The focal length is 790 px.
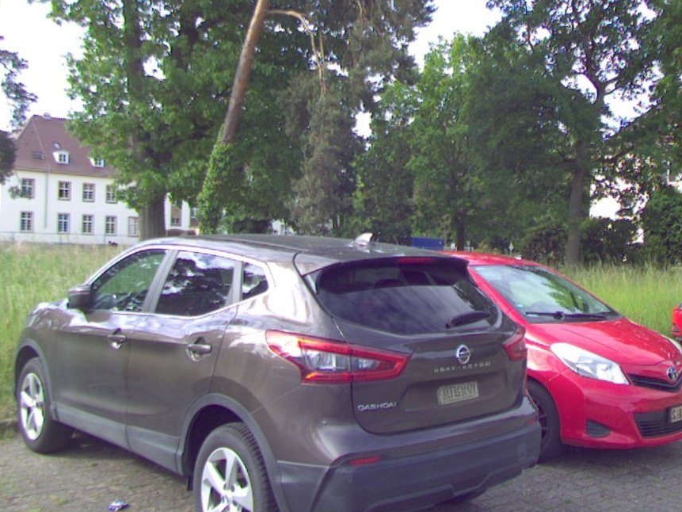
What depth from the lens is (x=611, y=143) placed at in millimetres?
34198

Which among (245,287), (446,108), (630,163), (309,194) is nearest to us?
(245,287)

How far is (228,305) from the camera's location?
4130 mm

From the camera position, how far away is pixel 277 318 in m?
3.72

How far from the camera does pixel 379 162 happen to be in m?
57.8

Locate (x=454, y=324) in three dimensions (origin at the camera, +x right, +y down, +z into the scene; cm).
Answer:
(57, 33, 390)

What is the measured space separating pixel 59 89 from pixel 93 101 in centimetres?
184

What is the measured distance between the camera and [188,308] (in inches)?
183

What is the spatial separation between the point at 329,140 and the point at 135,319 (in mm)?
22701

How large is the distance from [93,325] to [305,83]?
2331cm

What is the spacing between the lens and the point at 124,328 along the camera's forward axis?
478 centimetres

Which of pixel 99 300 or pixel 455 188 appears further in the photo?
pixel 455 188

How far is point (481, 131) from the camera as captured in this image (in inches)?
1381

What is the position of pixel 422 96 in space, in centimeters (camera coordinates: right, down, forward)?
(620, -1157, 5899)

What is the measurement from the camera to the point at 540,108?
34362 mm

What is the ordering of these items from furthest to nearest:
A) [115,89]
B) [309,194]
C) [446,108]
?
[446,108]
[115,89]
[309,194]

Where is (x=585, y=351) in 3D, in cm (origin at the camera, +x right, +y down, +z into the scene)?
(175, 66, 557)

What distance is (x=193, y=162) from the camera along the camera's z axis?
99.8 feet

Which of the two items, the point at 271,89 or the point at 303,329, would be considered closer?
the point at 303,329

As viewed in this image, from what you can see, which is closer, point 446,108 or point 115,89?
point 115,89

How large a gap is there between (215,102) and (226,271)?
26.5 metres

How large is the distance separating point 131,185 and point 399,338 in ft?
93.2

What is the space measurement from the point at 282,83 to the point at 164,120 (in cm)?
568
